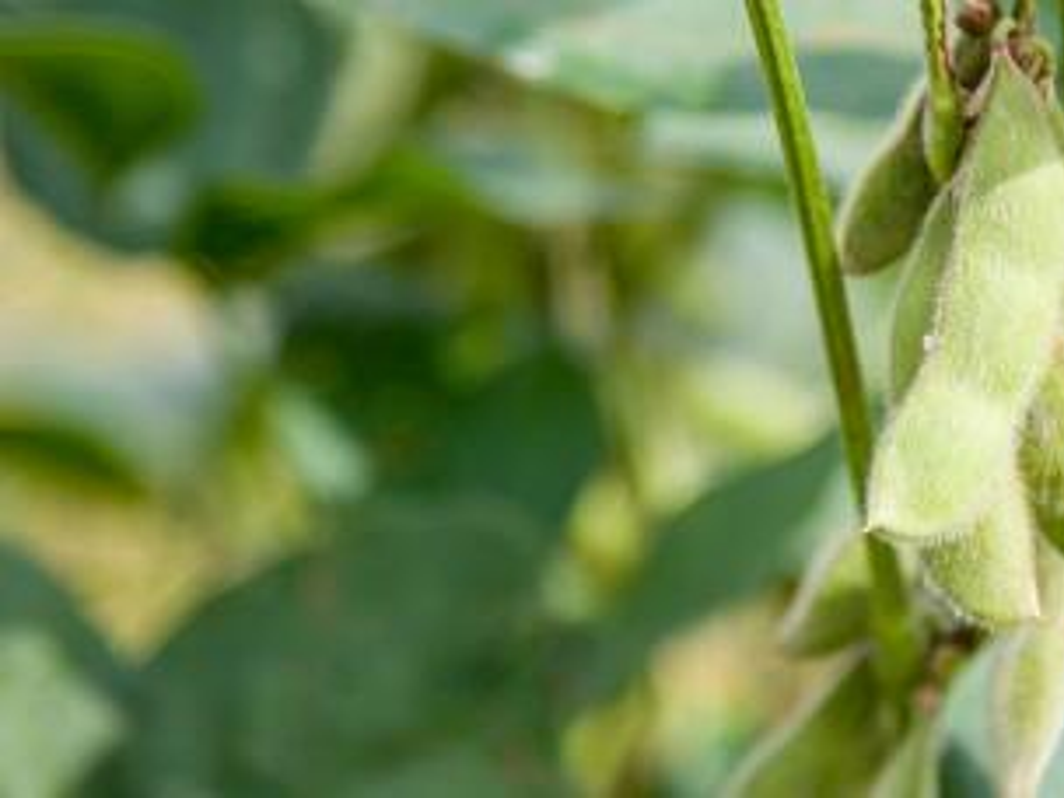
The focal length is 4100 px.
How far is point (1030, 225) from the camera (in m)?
0.41
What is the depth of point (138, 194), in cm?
66.0
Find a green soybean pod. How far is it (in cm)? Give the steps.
Location: (981, 323)
Endpoints: (925, 544), (1041, 96)
Span in pixels = √((1041 − 925)² + (544 − 96)²) = 463 px
True span ≈ 4.6 cm
Depth = focal length × true span ÷ span in pixels = 4100 × 4.6 ÷ 463 = 40.7 cm
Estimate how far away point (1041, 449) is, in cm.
41.8
